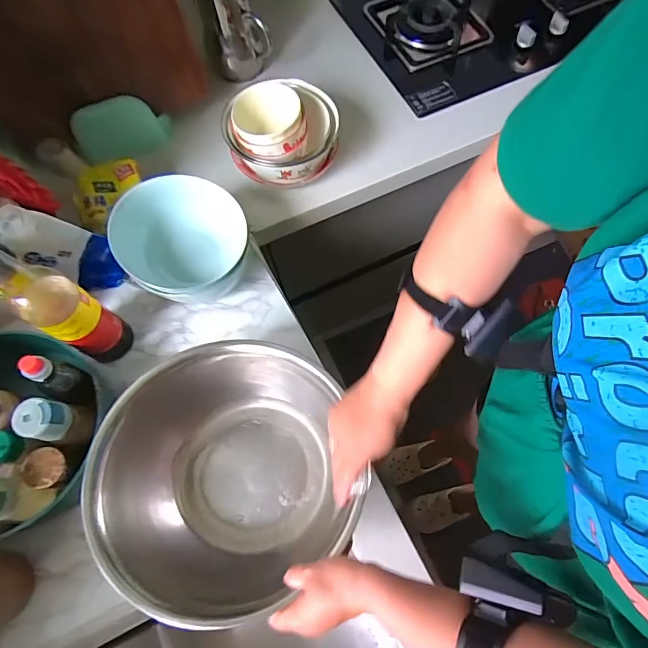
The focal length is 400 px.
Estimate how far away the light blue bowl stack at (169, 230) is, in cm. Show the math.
Opposite edges: (107, 237), (250, 237)
True size ≈ 23.3 cm
Size in the image = 250 - 107 = 143 px
Depth = focal length * true size / size in the image = 400 * 23.3 / 143 = 65.2 cm
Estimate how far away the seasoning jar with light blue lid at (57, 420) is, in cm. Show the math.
Opposite edges: (11, 415), (93, 430)
True size ≈ 10.8 cm
Size in the image = sqrt((93 - 11)^2 + (430 - 415)^2) = 83 px
Depth = focal length * true size / size in the image = 400 * 10.8 / 83 = 52.0 cm
